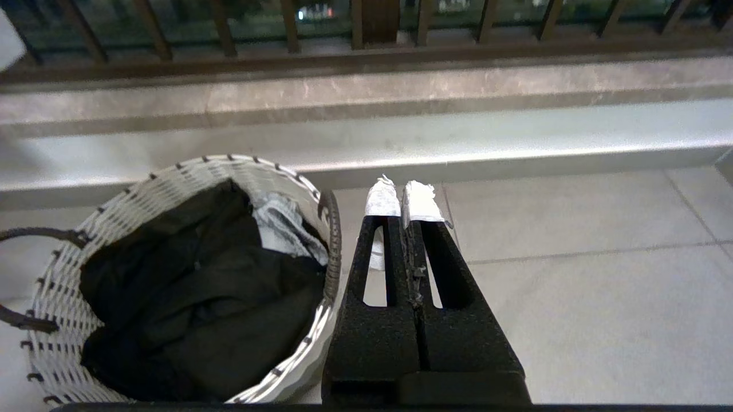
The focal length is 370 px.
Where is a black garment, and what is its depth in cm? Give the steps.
Location: (202, 299)
Edge pixels: (87, 367), (285, 255)
Size in the image = √((285 − 87)² + (367 − 255)²) = 227 px
True size ≈ 28.5 cm
Distance = focal length × true size / size in the image = 370 × 28.5 / 227 = 46.5 cm
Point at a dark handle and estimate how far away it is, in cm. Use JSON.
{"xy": [24, 322], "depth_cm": 45.2}
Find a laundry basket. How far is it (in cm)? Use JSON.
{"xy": [59, 322], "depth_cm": 48.9}
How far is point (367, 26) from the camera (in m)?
0.787
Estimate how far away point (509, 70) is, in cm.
80.9
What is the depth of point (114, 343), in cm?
46.8
